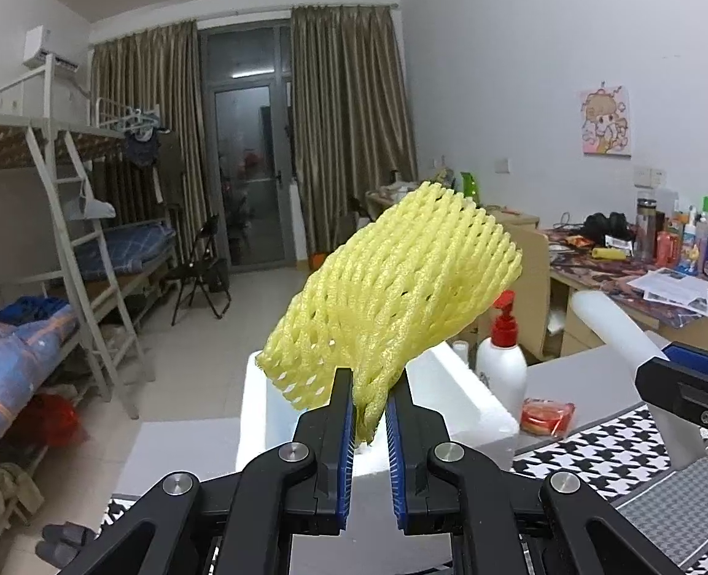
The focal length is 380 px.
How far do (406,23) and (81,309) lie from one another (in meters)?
3.682

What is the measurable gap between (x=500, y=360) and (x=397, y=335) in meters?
0.258

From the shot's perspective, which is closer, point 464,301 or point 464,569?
point 464,569

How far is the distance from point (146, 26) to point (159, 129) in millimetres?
1263

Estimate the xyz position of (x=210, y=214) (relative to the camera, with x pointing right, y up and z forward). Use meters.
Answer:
(-1.430, 0.721, 3.544)

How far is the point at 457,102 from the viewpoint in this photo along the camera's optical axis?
8.310ft

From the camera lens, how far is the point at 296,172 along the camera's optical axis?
11.568ft

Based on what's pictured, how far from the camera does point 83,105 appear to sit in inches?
108.74

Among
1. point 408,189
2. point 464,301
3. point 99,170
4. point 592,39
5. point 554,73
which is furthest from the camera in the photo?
point 99,170

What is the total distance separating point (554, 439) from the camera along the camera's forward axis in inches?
15.18

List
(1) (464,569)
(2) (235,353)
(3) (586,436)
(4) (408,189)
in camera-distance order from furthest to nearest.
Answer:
(4) (408,189) → (2) (235,353) → (3) (586,436) → (1) (464,569)

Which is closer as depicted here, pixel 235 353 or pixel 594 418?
pixel 594 418

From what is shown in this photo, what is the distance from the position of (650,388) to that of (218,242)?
12.746 feet

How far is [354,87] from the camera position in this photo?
10.936 feet

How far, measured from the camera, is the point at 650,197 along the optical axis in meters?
1.038

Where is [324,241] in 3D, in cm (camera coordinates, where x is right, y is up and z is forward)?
(-28.8, 44.8, 367.8)

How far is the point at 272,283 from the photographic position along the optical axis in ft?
11.249

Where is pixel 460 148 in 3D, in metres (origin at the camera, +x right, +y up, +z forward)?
(0.792, 1.035, 2.615)

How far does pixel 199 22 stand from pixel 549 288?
388.7cm

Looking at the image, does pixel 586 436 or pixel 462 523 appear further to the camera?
pixel 586 436

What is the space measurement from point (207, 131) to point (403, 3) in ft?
7.808

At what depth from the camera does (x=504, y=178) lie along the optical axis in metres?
2.125

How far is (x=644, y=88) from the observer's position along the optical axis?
0.956 meters
